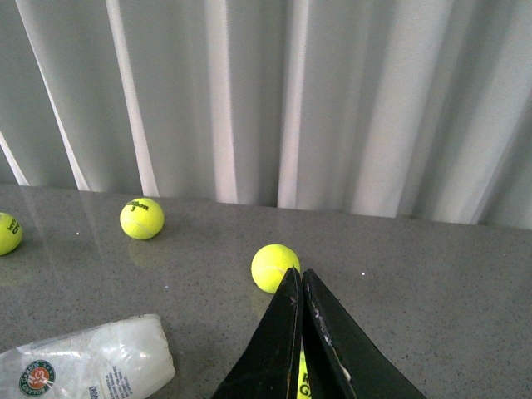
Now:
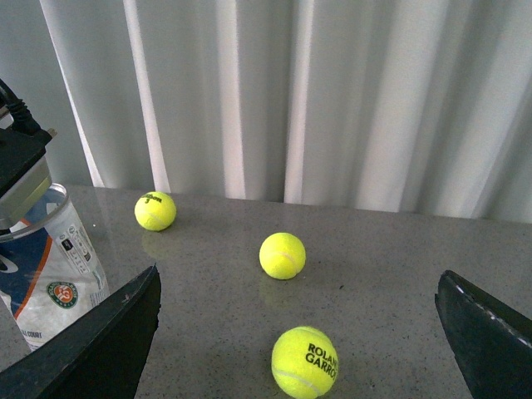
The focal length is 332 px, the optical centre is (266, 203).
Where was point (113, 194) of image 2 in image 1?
[98, 199]
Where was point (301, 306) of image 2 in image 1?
hidden
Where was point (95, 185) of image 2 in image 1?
[79, 189]
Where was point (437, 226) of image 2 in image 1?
[436, 233]
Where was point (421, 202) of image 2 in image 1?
[419, 206]
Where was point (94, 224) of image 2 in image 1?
[77, 232]
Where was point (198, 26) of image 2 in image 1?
[186, 22]
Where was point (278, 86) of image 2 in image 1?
[271, 87]
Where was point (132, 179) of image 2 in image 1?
[118, 182]
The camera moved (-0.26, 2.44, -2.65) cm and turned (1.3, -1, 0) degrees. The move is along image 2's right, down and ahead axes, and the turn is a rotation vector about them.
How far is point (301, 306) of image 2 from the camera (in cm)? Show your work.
In image 1: hidden, so can't triangulate
Depth ~ 44.6 cm
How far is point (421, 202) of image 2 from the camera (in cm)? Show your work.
In image 1: (419, 206)
Lens distortion: small
Corrected for the turn = (419, 206) rotated by (-1.3, 1, 0) degrees = (426, 214)
Shift in y = 214 - 202 = 12 px
Pixels from centre = 214 - 203 = 11 px
Depth = (focal length * move down - pixels from centre * move ahead) / shift = (332 * 2.44 - 11 * (-2.65)) / 12 = (810.08 - (-29.15)) / 12 = 839.23 / 12 = 69.9 cm
